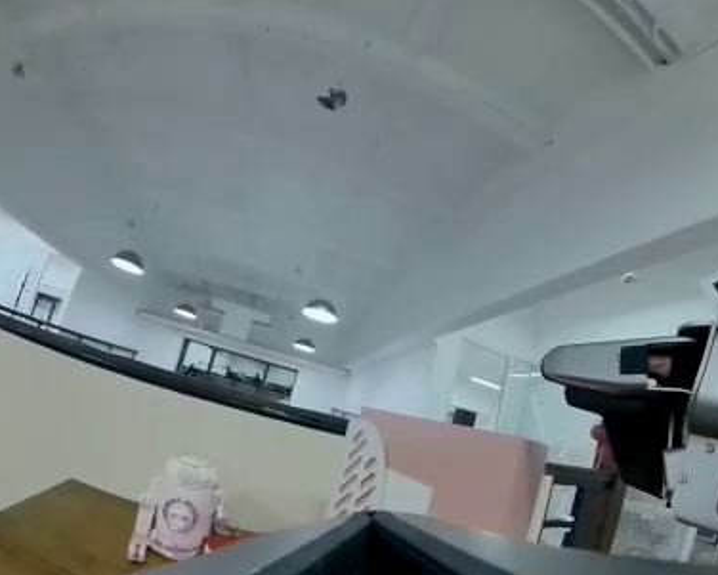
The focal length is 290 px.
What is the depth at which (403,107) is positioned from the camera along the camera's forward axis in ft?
8.207

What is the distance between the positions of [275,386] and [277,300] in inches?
78.54

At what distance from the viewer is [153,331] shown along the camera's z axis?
5.817 metres

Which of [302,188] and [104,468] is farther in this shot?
[302,188]

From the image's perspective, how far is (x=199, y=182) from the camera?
12.387ft

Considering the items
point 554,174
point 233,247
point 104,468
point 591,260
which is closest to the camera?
point 104,468

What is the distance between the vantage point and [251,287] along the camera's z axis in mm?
6255

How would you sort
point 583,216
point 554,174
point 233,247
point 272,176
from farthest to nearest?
point 233,247, point 272,176, point 554,174, point 583,216

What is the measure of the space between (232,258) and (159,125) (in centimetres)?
277.0

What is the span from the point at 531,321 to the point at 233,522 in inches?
181.43

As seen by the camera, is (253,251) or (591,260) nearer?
(591,260)

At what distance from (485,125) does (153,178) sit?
4.231 meters

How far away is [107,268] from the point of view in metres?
5.290

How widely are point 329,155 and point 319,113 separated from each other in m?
0.504

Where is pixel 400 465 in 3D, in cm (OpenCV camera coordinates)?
(4.5, 18.9, 26.8)

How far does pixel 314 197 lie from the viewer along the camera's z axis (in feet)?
12.350

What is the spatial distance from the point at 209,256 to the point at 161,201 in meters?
1.508

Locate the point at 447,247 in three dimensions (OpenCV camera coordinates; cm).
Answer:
(104.0, -49.6, 340.5)

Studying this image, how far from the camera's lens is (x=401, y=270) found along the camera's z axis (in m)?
4.639

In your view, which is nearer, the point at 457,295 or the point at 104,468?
the point at 104,468

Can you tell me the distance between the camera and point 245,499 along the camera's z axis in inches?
18.25

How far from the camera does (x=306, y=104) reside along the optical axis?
104.94 inches

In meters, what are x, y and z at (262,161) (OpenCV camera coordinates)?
(-1.125, -1.531, 3.384)
